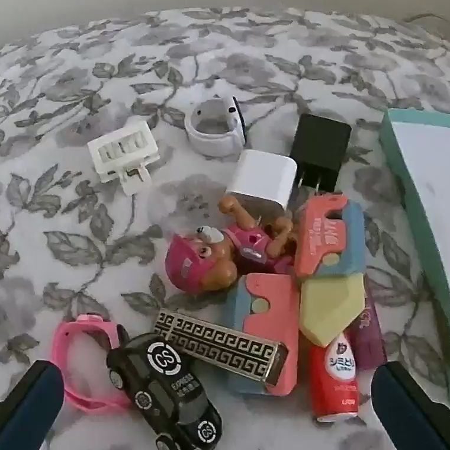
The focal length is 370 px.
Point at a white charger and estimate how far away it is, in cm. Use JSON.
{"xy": [262, 179], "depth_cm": 23.8}
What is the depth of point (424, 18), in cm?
42.1
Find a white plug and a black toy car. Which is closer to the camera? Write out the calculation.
White plug: pixel (126, 150), depth ≈ 26.7 cm
Black toy car: pixel (167, 395), depth ≈ 16.6 cm
Compare the depths: 16.6 < 26.7
Answer: black toy car
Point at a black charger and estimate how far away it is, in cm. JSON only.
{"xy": [321, 144], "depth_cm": 25.1}
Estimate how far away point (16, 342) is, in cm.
21.9
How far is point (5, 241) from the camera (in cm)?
26.3
